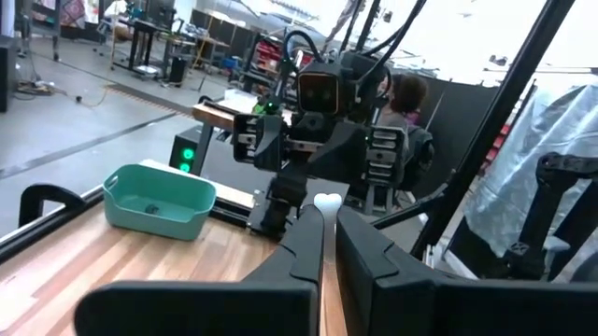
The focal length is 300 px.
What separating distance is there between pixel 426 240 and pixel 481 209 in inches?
94.00

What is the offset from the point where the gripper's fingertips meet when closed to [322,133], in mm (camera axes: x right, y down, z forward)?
(13, -58, 212)

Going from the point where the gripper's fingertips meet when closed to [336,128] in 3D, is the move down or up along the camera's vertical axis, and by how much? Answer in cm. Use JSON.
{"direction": "up", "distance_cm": 6.0}

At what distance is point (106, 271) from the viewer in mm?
480

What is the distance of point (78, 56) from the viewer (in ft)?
16.828

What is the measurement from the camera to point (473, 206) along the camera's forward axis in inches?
111.36

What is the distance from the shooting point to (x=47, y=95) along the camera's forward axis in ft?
11.002

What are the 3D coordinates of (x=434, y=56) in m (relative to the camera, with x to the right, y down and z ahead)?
(2.046, -1.741, 4.587)

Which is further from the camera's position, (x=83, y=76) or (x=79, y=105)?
(x=83, y=76)

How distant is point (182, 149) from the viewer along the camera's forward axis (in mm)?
2186

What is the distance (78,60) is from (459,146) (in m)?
5.860

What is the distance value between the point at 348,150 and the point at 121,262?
44.6 cm

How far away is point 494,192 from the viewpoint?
259.0 cm

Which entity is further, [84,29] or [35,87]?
[84,29]

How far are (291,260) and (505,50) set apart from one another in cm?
501.1

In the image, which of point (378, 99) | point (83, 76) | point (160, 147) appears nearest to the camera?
point (378, 99)

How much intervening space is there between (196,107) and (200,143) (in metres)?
0.231

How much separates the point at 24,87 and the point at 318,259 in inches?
176.00

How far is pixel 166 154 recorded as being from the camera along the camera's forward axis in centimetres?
302.6

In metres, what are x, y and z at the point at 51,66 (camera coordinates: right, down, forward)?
(-3.587, -1.496, 4.309)

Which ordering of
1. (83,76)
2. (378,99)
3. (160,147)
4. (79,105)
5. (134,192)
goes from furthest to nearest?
(83,76)
(79,105)
(160,147)
(134,192)
(378,99)

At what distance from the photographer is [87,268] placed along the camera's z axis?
0.471 m

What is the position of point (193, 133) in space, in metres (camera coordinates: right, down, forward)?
(-0.808, -0.283, 2.281)

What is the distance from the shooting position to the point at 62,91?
3649mm

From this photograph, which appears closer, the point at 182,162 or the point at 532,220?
the point at 532,220

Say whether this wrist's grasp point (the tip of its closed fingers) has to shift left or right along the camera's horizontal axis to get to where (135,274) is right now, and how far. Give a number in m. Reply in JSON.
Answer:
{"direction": "left", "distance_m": 0.282}

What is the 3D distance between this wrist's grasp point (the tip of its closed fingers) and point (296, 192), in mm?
580
